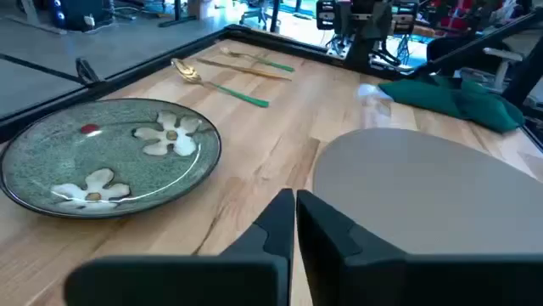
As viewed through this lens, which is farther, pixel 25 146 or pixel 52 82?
pixel 52 82

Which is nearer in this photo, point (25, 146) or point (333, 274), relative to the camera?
point (333, 274)

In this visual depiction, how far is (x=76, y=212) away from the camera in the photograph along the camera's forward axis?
0.234 meters

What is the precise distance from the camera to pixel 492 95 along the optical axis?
1.853 ft

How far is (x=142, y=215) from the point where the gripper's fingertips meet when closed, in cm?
21.0

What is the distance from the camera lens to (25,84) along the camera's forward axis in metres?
2.010

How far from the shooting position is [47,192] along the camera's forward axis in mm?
250

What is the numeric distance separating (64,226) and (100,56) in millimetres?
2904

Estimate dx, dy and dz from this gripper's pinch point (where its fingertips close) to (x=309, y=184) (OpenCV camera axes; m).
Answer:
(0.033, 0.015, 0.225)

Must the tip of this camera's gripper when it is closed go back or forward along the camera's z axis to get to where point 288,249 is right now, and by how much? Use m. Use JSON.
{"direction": "back", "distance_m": 0.049}

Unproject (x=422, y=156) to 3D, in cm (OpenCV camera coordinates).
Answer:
(22.9, 0.2, 42.1)

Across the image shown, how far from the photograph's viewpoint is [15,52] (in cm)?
239.9

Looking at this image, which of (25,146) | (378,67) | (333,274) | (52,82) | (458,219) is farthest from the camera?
(52,82)

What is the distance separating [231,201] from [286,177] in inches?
3.11

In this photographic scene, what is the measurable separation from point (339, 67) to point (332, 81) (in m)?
0.119

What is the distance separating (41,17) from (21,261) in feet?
13.624

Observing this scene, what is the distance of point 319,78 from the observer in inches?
24.35

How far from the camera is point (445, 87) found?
0.608 m

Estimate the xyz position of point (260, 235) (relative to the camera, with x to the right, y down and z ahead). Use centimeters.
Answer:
(-0.3, 1.9, 6.6)

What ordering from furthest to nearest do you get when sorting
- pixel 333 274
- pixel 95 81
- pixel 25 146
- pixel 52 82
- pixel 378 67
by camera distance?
pixel 52 82 > pixel 378 67 > pixel 95 81 > pixel 25 146 > pixel 333 274

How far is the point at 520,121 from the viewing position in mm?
562

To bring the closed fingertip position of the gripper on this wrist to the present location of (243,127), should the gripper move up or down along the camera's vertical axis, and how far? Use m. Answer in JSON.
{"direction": "up", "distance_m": 0.060}

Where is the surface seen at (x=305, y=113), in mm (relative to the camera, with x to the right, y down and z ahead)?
(56, -73, 476)

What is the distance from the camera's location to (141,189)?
0.896 ft

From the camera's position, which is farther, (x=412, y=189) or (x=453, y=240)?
(x=412, y=189)

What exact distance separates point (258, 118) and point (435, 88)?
412mm

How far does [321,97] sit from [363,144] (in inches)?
6.16
